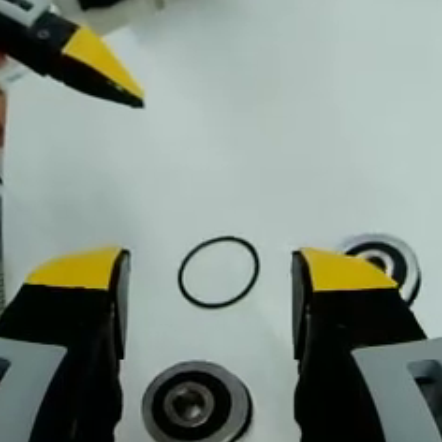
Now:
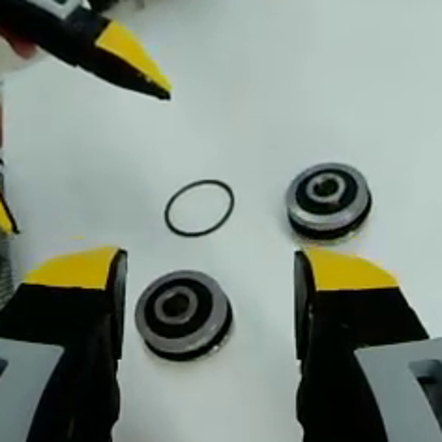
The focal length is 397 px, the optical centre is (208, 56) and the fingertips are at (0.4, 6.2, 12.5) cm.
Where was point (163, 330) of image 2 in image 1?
[176, 432]
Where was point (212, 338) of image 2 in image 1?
[231, 438]
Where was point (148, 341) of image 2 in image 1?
out of view
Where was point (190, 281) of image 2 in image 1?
[204, 376]
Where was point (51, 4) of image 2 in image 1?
[17, 11]
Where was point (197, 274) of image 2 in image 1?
[212, 366]
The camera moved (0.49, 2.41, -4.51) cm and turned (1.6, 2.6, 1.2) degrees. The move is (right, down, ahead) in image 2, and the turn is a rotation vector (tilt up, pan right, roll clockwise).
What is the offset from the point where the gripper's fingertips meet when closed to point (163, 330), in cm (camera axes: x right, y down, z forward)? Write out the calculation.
Same point in image 1: (176, 432)
Lens distortion: too large to triangulate
Estimated depth ≈ 13.5 cm
Right of the camera ≈ -1.9 cm
Down from the camera ≈ 11.3 cm
Offset = (right, down, depth) - fingertips = (-1.9, 11.3, 13.5) - (0.4, 6.2, 12.5) = (-2.3, 5.1, 1.0) cm
Would the fingertips close on that exact spot? no
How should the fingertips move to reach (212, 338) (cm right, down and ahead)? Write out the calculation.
Same point in image 1: (231, 438)
Lens distortion: too large to triangulate
Estimated depth ≈ 13.1 cm
Right of the camera ≈ 0.2 cm
Down from the camera ≈ 11.4 cm
Offset = (right, down, depth) - fingertips = (0.2, 11.4, 13.1) - (0.4, 6.2, 12.5) = (-0.2, 5.2, 0.6) cm
Would the fingertips close on that exact spot? no
